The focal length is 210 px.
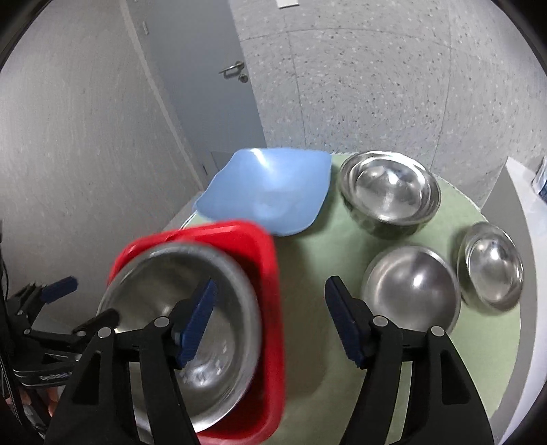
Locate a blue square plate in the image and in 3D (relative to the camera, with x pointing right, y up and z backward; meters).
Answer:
[270, 192], at (0.005, 0.055, -0.357)

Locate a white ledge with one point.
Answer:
[527, 219]

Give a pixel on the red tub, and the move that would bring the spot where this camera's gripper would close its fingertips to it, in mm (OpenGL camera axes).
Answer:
(270,284), offset (2, -15, -50)

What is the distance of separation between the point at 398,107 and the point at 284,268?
73.0cm

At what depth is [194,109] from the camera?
4.234ft

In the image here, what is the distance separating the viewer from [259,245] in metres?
0.205

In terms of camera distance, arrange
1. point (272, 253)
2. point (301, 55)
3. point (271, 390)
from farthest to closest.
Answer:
point (301, 55) → point (272, 253) → point (271, 390)

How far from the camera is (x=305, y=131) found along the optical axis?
0.901 metres

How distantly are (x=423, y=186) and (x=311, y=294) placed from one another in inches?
8.27

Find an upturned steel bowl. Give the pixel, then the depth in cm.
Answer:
(410, 291), 18.8 cm

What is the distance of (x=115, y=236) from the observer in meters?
1.381

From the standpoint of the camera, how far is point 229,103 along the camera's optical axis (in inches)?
43.31

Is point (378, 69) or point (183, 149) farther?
point (183, 149)

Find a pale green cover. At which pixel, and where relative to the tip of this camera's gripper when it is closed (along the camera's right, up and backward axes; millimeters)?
(318,342), offset (55, -92, -72)

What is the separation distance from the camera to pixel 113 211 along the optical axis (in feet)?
4.315

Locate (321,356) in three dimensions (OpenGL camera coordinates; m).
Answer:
(0.058, -0.142, -0.190)

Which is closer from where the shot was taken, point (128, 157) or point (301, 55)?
point (301, 55)

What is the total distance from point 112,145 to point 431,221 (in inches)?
67.91

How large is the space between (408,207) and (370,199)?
0.054 meters

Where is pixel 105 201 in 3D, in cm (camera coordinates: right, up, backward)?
(-120.5, 17.4, -123.3)

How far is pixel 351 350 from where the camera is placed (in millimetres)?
71

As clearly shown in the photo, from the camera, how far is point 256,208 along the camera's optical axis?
33.9 centimetres

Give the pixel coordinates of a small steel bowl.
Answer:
(492,270)
